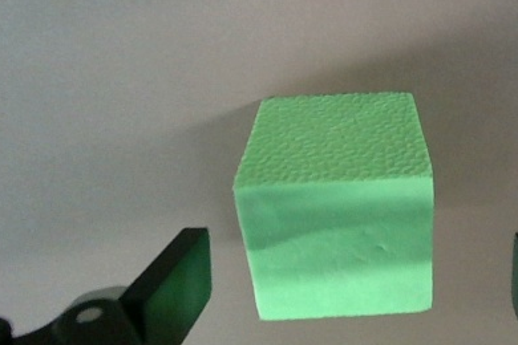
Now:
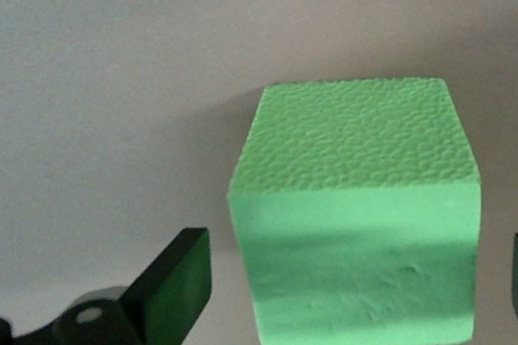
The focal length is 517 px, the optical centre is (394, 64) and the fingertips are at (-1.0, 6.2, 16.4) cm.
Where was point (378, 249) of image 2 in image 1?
[353, 232]
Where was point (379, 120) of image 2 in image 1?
[355, 128]
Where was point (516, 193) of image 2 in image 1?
[472, 191]
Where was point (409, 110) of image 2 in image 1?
[381, 120]
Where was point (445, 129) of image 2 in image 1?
[409, 135]
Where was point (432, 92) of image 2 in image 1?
[401, 104]
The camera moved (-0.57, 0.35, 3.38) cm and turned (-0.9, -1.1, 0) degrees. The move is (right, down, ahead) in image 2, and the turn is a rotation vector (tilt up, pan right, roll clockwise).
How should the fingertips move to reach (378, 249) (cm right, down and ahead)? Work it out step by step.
In image 1: (353, 232)
Lens distortion: small
Corrected for the turn = (353, 232) rotated by (0.9, 1.1, 0) degrees = (363, 223)
Disparity in y = 223 - 249 = -26 px
Pixels from centre = 223 - 64 = 159 px
Depth = (focal length * move down - pixels from centre * move ahead) / disparity = (517 * 0.35 - 159 * 3.38) / (-26) = (180.95 - 537.42) / (-26) = -356.47 / (-26) = 13.7 cm
Right of the camera = (x - centre x) * depth / focal length = (378 - 394) * 13.7 / 517 = -0.4 cm
Down from the camera = (y - centre y) * depth / focal length = (249 - 64) * 13.7 / 517 = 4.9 cm
Offset = (right, down, depth) - fingertips = (-0.4, 4.9, 13.7) - (-1.0, 6.2, 16.4) = (0.6, -1.3, -2.7) cm
Would the fingertips close on that exact spot? maybe
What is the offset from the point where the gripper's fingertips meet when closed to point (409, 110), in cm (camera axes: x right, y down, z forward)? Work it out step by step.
In image 1: (381, 120)
Lens distortion: small
Corrected for the turn = (381, 120) rotated by (0.9, 1.1, 0) degrees = (391, 112)
Disparity in x = 391 - 409 = -18 px
Pixels from centre = 391 - 394 = -3 px
Depth = (focal length * move right - pixels from centre * move ahead) / disparity = (517 * (-0.57) - (-3) * 3.38) / (-18) = (-294.69 - (-10.14)) / (-18) = -284.55 / (-18) = 15.8 cm
Right of the camera = (x - centre x) * depth / focal length = (409 - 394) * 15.8 / 517 = 0.5 cm
Down from the camera = (y - centre y) * depth / focal length = (110 - 64) * 15.8 / 517 = 1.4 cm
Offset = (right, down, depth) - fingertips = (0.5, 1.4, 15.8) - (-1.0, 6.2, 16.4) = (1.5, -4.8, -0.6) cm
Would the fingertips close on that exact spot? no
